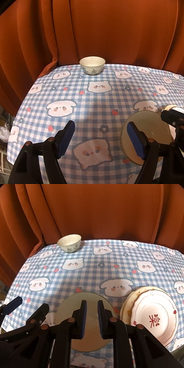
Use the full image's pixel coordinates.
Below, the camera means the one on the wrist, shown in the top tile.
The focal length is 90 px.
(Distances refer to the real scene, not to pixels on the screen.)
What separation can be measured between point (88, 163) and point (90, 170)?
0.86 inches

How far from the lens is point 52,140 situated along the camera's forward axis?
0.07 meters

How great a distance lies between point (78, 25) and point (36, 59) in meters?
0.33

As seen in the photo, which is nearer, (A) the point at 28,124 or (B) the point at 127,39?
(A) the point at 28,124

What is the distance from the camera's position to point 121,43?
0.41 metres

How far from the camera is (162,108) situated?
0.27 metres

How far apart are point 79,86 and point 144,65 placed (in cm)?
45.2

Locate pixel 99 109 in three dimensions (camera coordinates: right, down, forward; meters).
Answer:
(0.025, 0.059, 0.291)

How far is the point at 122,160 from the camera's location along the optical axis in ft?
0.55

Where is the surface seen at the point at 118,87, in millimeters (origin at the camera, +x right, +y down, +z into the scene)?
(115, -20, 366)

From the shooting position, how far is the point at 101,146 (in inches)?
7.96

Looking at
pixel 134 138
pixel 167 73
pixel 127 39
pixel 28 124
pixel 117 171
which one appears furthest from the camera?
pixel 167 73

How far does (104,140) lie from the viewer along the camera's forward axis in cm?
21.4

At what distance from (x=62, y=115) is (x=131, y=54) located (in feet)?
1.61

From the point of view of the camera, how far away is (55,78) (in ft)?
1.44

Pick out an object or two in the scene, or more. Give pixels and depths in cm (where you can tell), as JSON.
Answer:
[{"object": "orange curtain", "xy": [99, 35], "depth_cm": 38.8}, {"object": "small white bowl", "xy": [92, 66]}, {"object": "plain beige plate", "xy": [149, 131], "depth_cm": 14.6}, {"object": "checked tablecloth", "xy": [99, 102], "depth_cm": 31.4}]

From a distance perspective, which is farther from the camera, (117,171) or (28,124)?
(28,124)

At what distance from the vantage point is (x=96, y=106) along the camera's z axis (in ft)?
0.98
